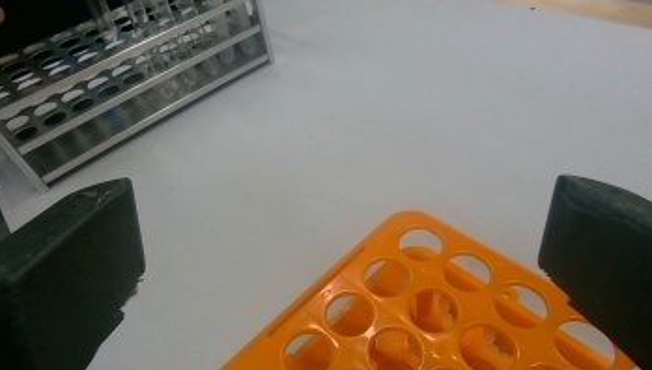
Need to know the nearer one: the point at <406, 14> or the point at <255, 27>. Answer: the point at <255, 27>
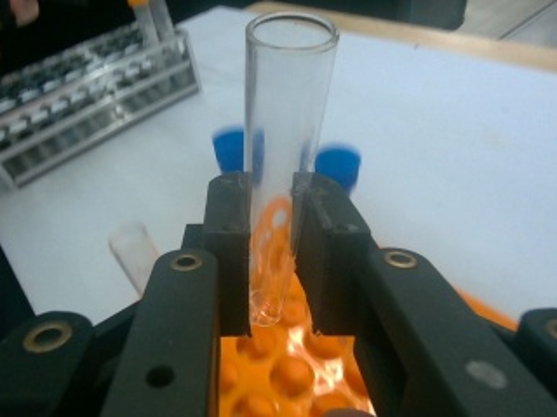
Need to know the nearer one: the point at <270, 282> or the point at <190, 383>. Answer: the point at <190, 383>
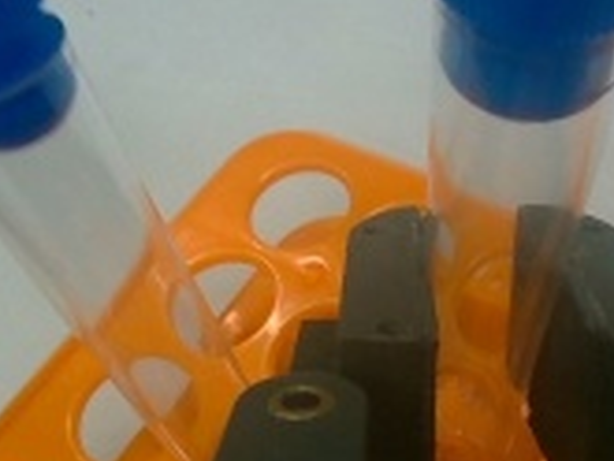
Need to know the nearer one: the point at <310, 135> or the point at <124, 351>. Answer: the point at <124, 351>
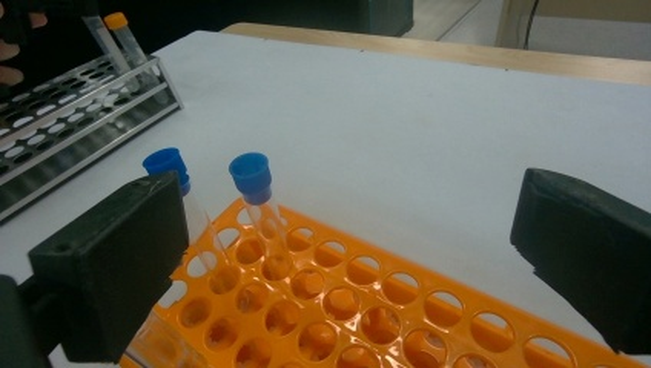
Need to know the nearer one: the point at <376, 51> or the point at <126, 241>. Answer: the point at <126, 241>
